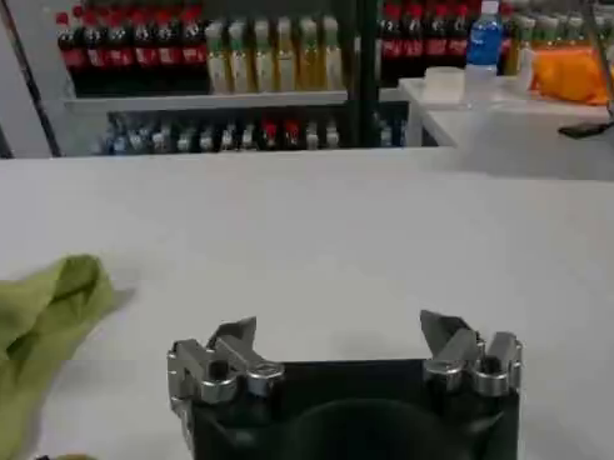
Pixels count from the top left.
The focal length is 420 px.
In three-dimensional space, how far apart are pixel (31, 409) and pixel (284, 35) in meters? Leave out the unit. 1.21
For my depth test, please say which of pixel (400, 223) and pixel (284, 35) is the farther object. pixel (284, 35)
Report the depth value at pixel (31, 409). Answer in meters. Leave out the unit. 0.28
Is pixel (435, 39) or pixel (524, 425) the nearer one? pixel (524, 425)
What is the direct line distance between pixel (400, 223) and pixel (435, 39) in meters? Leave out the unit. 1.04
